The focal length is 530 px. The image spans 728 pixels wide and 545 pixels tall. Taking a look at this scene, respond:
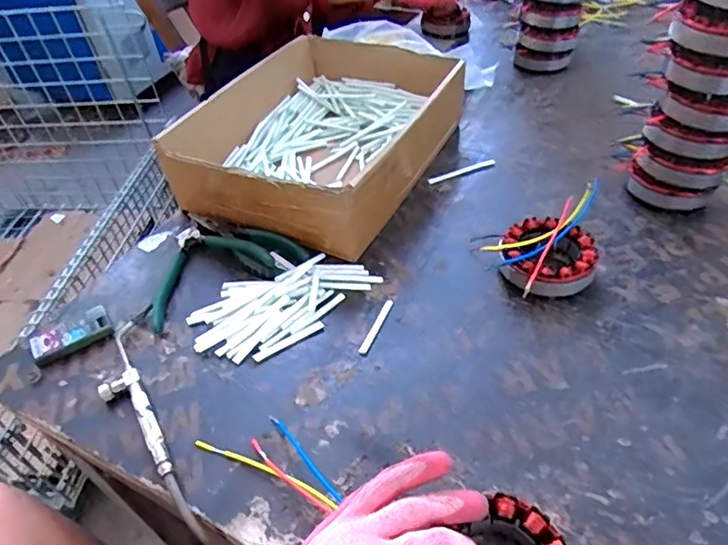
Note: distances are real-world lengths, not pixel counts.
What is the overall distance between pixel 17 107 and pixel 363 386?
4.136ft

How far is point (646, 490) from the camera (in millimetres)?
354

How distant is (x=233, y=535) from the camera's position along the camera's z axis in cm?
35.2

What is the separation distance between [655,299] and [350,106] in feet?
1.460

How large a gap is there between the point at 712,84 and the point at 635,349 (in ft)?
0.799

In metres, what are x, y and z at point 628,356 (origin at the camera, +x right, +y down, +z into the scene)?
(0.216, 0.069, 0.431)

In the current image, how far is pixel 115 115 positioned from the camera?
1215 millimetres

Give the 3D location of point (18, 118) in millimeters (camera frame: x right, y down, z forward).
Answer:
(-871, -389, 1332)

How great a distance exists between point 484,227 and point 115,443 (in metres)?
0.398

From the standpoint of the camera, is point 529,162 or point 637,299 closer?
point 637,299

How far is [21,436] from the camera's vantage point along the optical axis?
73.9cm

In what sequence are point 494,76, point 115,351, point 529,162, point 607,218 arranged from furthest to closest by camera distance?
1. point 494,76
2. point 529,162
3. point 607,218
4. point 115,351

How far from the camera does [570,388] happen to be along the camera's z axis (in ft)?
1.359

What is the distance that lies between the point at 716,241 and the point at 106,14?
3.646ft

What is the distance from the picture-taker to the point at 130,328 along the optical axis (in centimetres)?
48.2

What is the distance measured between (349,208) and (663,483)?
1.061ft

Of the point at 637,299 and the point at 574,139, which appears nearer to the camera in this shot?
the point at 637,299

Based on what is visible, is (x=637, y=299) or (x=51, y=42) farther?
(x=51, y=42)

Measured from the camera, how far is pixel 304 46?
0.714m

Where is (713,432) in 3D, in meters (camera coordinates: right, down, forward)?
(0.252, 0.115, 0.381)

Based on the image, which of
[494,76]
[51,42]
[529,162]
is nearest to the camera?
[529,162]

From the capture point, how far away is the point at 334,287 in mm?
501

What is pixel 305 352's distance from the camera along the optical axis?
0.453 m
